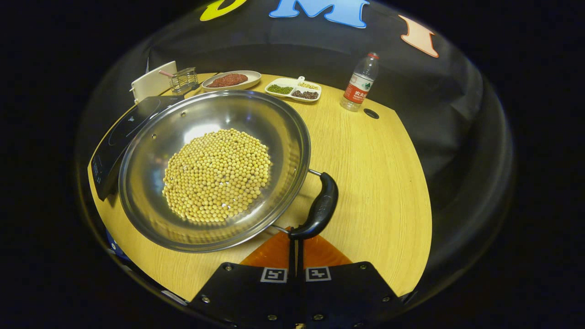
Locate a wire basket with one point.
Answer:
(183, 80)

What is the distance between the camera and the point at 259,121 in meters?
0.22

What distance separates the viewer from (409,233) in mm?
180

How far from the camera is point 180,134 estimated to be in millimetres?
203

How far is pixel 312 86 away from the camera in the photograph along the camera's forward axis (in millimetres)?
423

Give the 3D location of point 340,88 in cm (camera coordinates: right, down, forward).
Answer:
(18.2, -35.6, 48.1)

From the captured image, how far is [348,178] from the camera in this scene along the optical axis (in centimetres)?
23.6

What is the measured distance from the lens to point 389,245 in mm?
168

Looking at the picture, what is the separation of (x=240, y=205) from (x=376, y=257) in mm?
213

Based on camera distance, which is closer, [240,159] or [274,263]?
[274,263]

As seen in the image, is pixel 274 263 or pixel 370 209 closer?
pixel 274 263

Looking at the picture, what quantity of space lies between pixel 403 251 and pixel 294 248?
21.7 cm

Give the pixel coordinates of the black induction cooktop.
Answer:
(123, 132)

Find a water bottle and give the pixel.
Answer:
[360, 83]

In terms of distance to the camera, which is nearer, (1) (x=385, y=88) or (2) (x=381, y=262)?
(2) (x=381, y=262)

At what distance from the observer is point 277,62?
43.7 cm

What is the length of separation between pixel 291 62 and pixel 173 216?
2.044 ft

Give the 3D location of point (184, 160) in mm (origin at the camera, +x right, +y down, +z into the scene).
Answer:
(-174, -15, 189)

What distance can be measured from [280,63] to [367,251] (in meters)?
0.68

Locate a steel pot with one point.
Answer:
(283, 136)

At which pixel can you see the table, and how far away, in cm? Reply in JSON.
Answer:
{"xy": [379, 183], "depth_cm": 23.8}

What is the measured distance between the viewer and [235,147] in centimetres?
21.7
